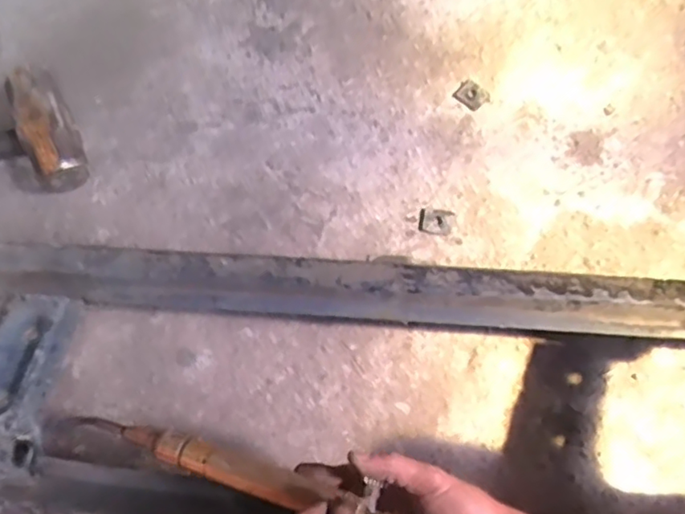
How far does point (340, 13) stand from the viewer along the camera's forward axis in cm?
84.1

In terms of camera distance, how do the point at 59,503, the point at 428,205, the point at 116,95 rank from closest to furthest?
the point at 59,503 → the point at 428,205 → the point at 116,95

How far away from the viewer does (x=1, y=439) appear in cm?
54.7

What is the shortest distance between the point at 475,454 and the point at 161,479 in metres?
0.313

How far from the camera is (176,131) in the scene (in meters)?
0.799

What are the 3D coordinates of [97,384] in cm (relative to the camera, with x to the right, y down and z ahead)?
(-27.2, 14.1, 69.6)

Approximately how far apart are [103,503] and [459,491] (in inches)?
11.82

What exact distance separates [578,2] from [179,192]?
0.572 m

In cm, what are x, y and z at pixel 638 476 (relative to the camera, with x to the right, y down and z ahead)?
(30.4, 22.6, 63.0)

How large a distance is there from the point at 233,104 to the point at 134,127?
13.2 centimetres

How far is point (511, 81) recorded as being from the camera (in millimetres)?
783

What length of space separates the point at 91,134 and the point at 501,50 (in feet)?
1.789

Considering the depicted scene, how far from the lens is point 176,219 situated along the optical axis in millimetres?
755

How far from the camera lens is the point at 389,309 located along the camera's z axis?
615 mm

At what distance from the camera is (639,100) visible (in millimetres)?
762

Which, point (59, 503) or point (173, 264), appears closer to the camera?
point (59, 503)

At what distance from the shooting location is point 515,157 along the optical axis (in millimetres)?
757

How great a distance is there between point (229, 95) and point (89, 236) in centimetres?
25.2

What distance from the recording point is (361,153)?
0.768 metres

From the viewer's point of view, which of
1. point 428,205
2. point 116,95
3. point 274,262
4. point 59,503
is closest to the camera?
point 59,503

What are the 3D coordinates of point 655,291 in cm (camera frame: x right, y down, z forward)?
(29.8, 3.2, 58.1)

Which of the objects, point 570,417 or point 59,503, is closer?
point 59,503

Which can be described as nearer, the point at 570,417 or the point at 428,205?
the point at 570,417
